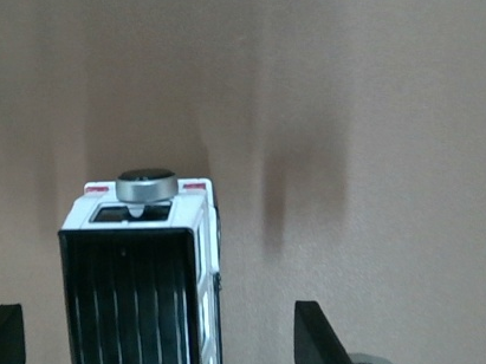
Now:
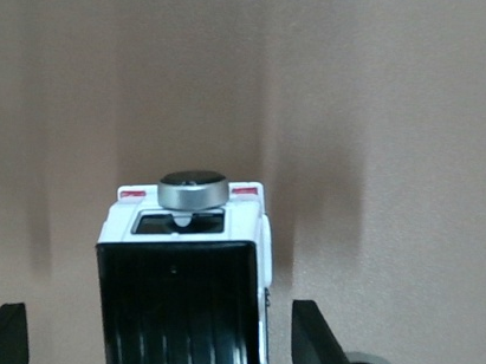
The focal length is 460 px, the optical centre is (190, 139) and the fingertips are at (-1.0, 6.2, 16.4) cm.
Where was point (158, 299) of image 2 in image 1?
[110, 278]
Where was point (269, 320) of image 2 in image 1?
[221, 303]
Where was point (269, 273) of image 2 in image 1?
[215, 257]
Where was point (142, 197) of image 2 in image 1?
[104, 192]
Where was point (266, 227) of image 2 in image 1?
[213, 217]
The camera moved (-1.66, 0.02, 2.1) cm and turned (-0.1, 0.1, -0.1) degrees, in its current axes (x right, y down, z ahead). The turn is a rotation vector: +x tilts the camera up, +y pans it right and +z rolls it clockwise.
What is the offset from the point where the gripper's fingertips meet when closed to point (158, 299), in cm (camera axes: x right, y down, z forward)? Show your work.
In image 1: (110, 278)
Lens distortion: small
Without the rotation = (110, 278) rotated by (0.1, -0.1, 0.1) degrees = (109, 277)
Disparity in x = 109 - 158 = -49 px
Pixels from centre = 109 - 190 = -81 px
Depth = (focal length · move right - pixels from centre · move ahead) / disparity = (460 · (-1.66) - (-81) · 2.1) / (-49) = (-763.6 - (-170.1)) / (-49) = -593.5 / (-49) = 12.1 cm
Right of the camera = (x - centre x) · depth / focal length = (158 - 190) · 12.1 / 460 = -0.8 cm
Down from the camera = (y - centre y) · depth / focal length = (299 - 139) · 12.1 / 460 = 4.2 cm
Offset = (right, down, depth) - fingertips = (-0.8, 4.2, 12.1) - (-1.0, 6.2, 16.4) = (0.2, -2.0, -4.3) cm
Would the fingertips close on that exact spot? no
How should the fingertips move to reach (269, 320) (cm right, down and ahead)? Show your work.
In image 1: (221, 303)
Lens distortion: small
Without the rotation = (221, 303) rotated by (0.1, -0.1, 0.1) degrees = (220, 302)
Disparity in x = 220 - 269 = -49 px
Pixels from centre = 220 - 190 = 30 px
Depth = (focal length · move right - pixels from centre · move ahead) / disparity = (460 · (-1.66) - 30 · 2.1) / (-49) = (-763.6 - 63) / (-49) = -826.6 / (-49) = 16.9 cm
Right of the camera = (x - centre x) · depth / focal length = (269 - 190) · 16.9 / 460 = 2.9 cm
Down from the camera = (y - centre y) · depth / focal length = (320 - 139) · 16.9 / 460 = 6.6 cm
Offset = (right, down, depth) - fingertips = (2.9, 6.6, 16.9) - (-1.0, 6.2, 16.4) = (3.9, 0.4, 0.5) cm
Would the fingertips close on that exact spot? maybe
